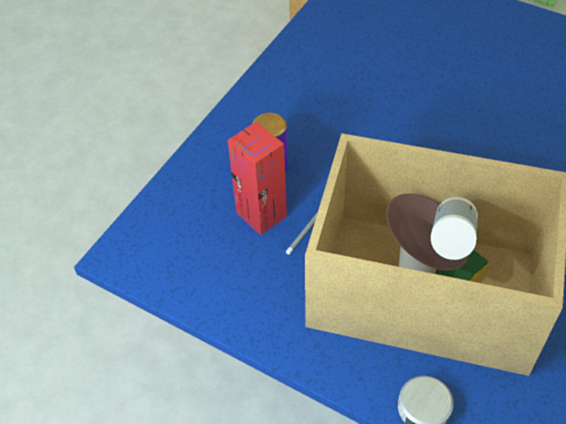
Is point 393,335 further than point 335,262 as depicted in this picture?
Yes

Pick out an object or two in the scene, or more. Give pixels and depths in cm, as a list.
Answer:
- plate (416, 230): 135.3 cm
- can (425, 401): 125.2 cm

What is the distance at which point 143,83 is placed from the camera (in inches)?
104.30

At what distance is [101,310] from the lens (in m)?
2.118

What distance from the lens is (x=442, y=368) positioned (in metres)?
1.324

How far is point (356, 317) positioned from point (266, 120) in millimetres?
434

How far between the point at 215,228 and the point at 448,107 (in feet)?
1.887

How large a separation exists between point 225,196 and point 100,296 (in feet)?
2.437

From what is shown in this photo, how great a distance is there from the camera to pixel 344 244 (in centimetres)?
148.0

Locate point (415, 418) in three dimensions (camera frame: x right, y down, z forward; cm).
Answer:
(20.6, 32.2, 123.6)

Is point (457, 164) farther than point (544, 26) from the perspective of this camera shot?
No

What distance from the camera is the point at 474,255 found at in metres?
1.418

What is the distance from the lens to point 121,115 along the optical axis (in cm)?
256.1

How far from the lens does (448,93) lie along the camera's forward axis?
1720 mm

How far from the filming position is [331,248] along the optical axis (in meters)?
1.416

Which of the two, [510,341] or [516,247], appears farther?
[516,247]

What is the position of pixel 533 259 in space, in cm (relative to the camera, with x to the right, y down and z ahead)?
(44.9, 8.5, 141.9)

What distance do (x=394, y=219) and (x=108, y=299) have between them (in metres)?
1.062
